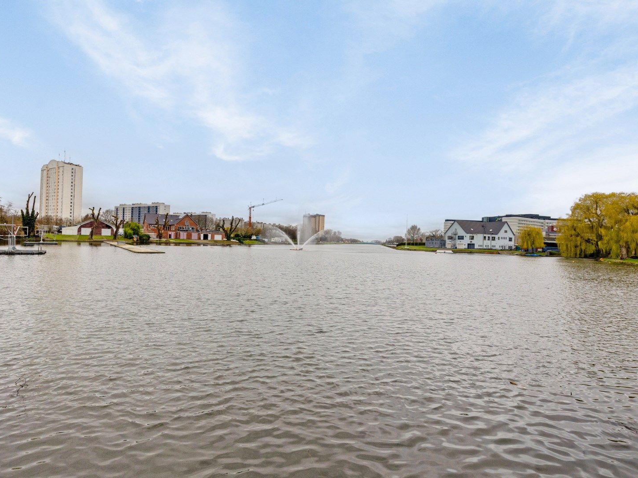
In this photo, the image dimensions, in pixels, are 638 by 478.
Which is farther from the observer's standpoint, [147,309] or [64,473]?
[147,309]

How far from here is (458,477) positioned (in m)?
5.61

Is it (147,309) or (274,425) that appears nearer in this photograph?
(274,425)

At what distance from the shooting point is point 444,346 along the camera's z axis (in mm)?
12110

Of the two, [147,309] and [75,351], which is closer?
[75,351]

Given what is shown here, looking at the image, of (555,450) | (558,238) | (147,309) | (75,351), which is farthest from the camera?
(558,238)

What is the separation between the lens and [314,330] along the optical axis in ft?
44.1

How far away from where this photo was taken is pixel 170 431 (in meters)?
6.37

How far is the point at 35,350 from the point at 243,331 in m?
5.85

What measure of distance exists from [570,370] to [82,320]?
51.8 feet

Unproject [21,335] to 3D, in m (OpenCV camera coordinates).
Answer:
(-9.21, 2.99, 11.37)

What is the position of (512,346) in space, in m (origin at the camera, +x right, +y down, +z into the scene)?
(6.31, 3.52, 12.56)

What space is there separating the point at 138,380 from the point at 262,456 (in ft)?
13.7

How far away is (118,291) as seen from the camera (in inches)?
794

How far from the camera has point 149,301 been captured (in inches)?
702

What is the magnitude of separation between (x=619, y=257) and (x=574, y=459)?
8001cm

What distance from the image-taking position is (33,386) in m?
7.89

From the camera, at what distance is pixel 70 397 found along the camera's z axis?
24.6 ft

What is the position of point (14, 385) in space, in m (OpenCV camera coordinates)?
(-6.53, 3.16, 7.89)

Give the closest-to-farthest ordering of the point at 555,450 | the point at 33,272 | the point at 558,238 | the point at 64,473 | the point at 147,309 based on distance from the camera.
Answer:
the point at 64,473, the point at 555,450, the point at 147,309, the point at 33,272, the point at 558,238

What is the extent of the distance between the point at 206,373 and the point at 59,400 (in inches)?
117

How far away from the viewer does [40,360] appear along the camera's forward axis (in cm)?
940

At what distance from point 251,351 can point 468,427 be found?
601cm
